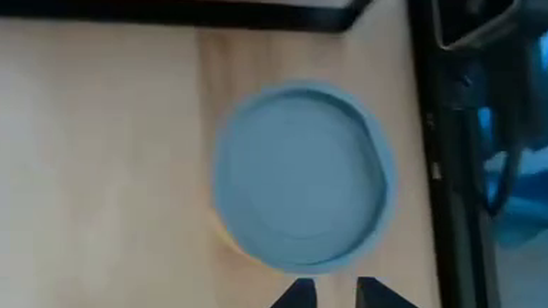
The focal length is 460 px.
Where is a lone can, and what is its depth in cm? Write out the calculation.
Location: (303, 176)
Endpoints: (211, 178), (394, 178)
Span in the image = 394 - 211 = 183 px
Real span ≈ 6.2 cm
Depth = focal length * real span / span in the image = 460 * 6.2 / 183 = 15.6 cm
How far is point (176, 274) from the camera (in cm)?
16.9
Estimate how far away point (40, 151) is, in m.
0.16
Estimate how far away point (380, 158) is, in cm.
16.0
